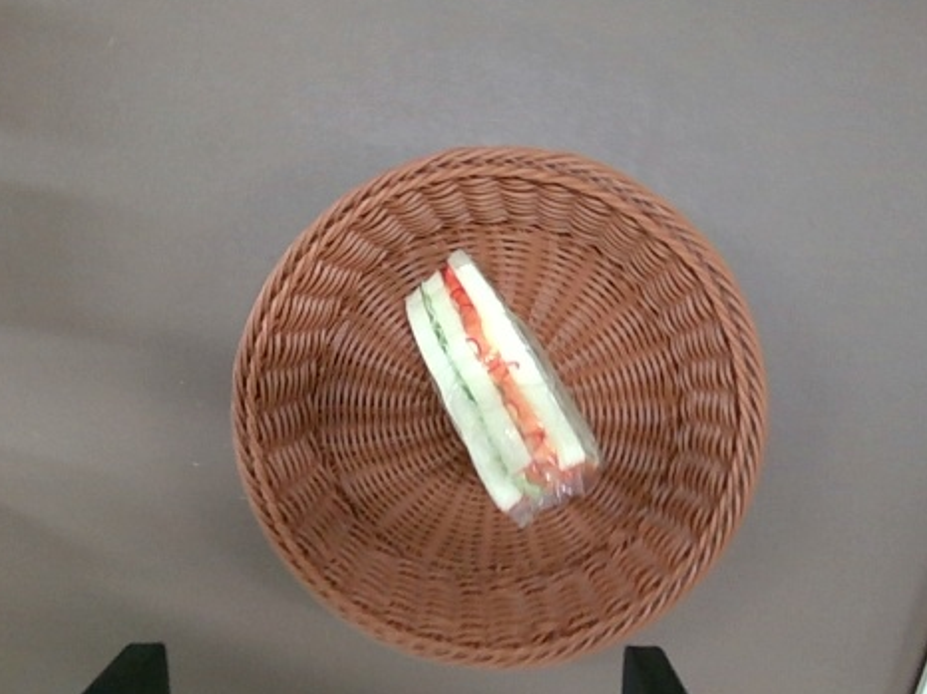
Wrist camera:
Width across the basket, please. Use centimetres.
Around 28.8 centimeters.

Depth of the sandwich from the viewer? Use centimetres.
Around 37.3 centimeters.

How far is the basket seen at x=335, y=480 to the sandwich seen at x=500, y=384? Use centimetres.
Around 15.4 centimeters.

